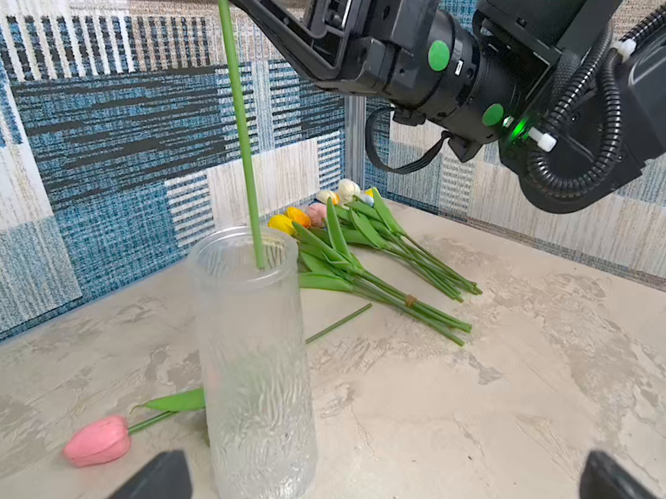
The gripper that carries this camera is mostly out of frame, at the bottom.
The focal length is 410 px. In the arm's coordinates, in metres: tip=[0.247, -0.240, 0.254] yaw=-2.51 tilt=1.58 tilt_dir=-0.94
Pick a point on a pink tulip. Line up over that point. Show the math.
Pink tulip: at (97, 441)
Where the gripper would land: below the image
Error right in the image ≈ -0.226 m
Error up in the image ≈ 0.179 m
Image right, in the arm's axes = (cos(yaw), sin(yaw)) = (cos(-2.51), sin(-2.51)) = (-0.807, -0.590)
Image up, in the arm's axes = (-sin(yaw), cos(yaw)) = (0.590, -0.807)
Move = error right · image right + error up · image up = -0.226 · (-0.807, -0.590) + 0.179 · (0.590, -0.807) = (0.288, -0.011) m
Goal = tip + move = (0.247, -0.240) + (0.288, -0.011) = (0.535, -0.251) m
Length of the move = √(0.288² + (-0.011)²) = 0.288 m
Lined up to begin with (within 0.02 m)? 0.288 ≥ 0.02, so no
